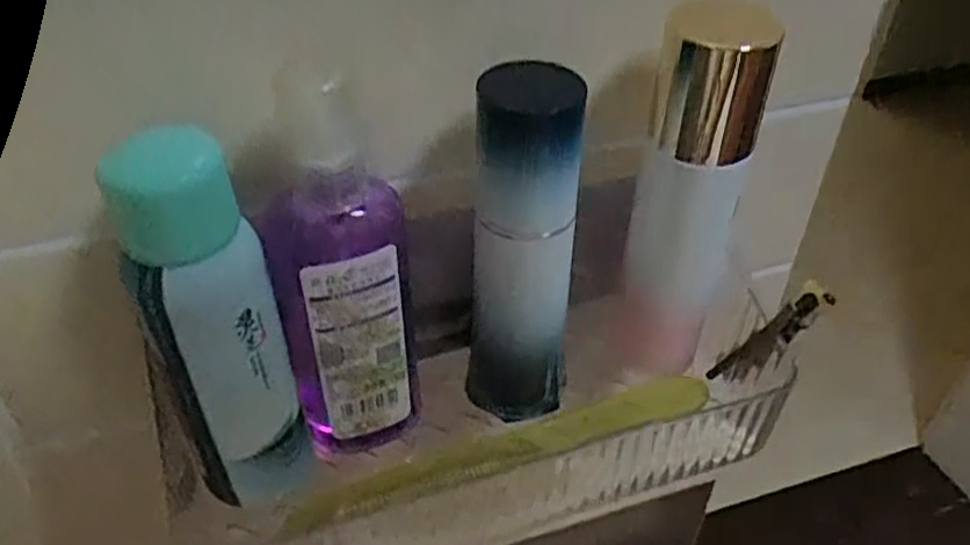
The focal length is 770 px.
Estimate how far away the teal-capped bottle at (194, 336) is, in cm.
27.1
